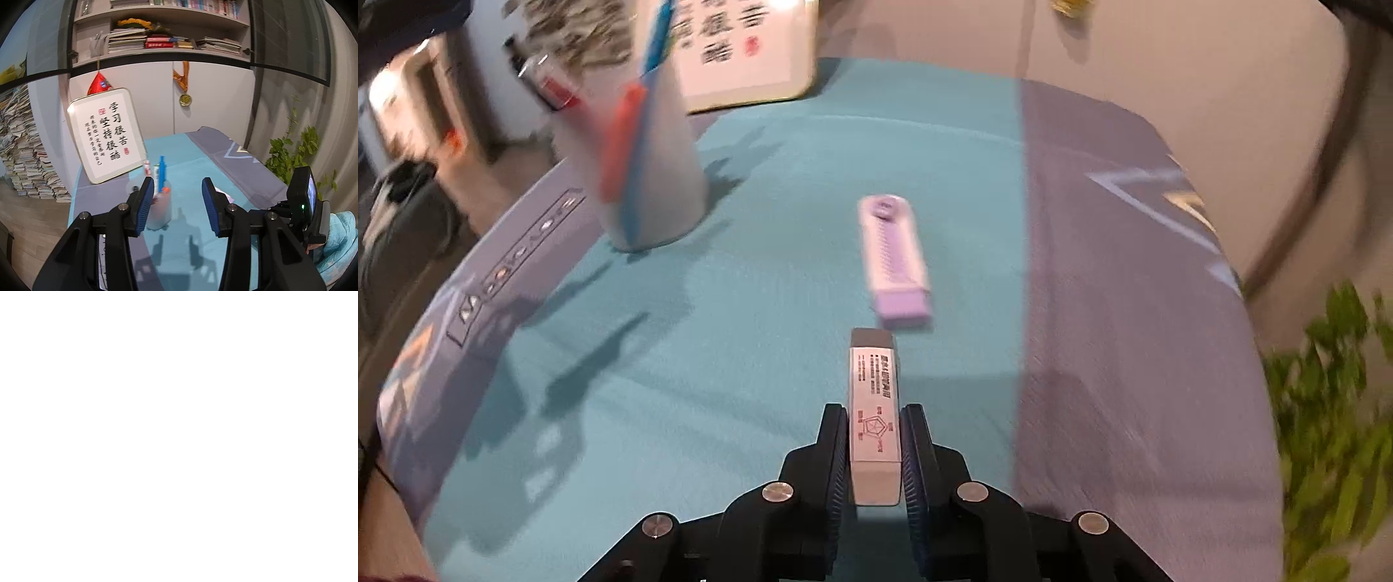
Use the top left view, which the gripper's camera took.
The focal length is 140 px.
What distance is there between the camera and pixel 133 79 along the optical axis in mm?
548

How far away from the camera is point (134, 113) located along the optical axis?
0.381 metres

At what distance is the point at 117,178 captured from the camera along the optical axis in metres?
0.351

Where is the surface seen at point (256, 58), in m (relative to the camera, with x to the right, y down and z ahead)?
(0.479, -0.544, 0.631)

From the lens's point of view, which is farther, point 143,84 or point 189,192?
point 143,84

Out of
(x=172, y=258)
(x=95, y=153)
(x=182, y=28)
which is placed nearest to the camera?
(x=172, y=258)

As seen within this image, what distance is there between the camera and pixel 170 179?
356 mm

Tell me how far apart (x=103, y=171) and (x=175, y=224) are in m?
0.238

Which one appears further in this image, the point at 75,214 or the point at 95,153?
the point at 95,153

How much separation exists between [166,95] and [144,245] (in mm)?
613

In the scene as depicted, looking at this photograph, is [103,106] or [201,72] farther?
[201,72]

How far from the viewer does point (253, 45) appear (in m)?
0.598

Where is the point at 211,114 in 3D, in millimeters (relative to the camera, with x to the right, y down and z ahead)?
(187, -183, 766)

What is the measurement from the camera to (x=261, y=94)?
0.778 m

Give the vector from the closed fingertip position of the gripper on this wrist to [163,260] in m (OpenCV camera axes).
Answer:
(-0.027, 0.166, 0.046)

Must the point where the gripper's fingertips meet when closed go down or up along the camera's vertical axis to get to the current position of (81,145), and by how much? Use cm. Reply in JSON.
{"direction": "up", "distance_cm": 3.6}

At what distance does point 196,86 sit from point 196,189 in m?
0.525

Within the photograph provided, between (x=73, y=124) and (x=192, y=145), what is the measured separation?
40.6 cm

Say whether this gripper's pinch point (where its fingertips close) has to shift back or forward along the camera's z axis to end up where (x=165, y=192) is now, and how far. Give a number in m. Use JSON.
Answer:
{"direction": "forward", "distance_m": 0.081}

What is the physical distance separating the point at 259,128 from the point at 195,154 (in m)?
0.708

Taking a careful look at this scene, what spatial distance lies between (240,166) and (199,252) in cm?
28.8

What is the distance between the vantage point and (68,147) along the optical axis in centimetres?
54.3

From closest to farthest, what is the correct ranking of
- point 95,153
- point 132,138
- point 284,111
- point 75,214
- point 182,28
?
1. point 75,214
2. point 95,153
3. point 132,138
4. point 284,111
5. point 182,28

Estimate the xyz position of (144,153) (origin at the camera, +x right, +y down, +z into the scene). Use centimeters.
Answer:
(-10.6, 2.1, 40.1)

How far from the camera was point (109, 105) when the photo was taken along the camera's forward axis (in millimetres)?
339

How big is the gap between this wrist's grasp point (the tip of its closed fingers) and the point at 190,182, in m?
0.228

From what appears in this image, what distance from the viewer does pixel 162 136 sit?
744 mm
